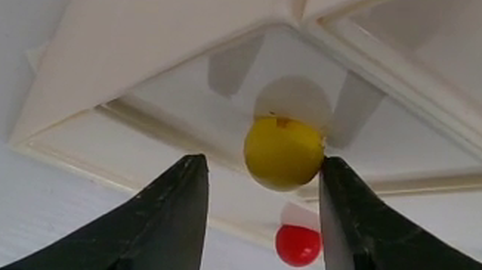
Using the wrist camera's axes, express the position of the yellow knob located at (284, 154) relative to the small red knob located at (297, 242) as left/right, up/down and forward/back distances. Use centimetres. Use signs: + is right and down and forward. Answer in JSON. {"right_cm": -0.6, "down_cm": -4.4, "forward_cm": -9.8}
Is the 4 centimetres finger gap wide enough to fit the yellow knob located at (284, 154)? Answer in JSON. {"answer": true}
